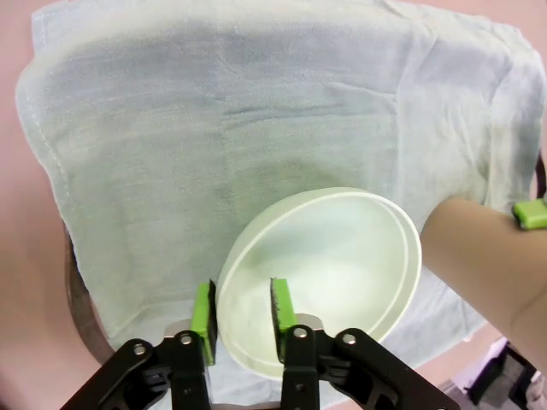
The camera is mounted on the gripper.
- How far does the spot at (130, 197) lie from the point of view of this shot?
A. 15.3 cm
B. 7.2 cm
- A. 15.3 cm
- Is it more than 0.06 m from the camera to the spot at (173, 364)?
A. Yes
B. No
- A. Yes
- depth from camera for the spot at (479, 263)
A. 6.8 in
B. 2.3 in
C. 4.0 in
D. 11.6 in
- A. 6.8 in
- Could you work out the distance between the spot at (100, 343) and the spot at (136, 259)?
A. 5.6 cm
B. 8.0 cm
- A. 5.6 cm
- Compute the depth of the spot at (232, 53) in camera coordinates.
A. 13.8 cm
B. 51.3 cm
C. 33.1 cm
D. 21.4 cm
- A. 13.8 cm
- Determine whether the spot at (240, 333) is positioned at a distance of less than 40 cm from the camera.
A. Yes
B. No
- A. Yes
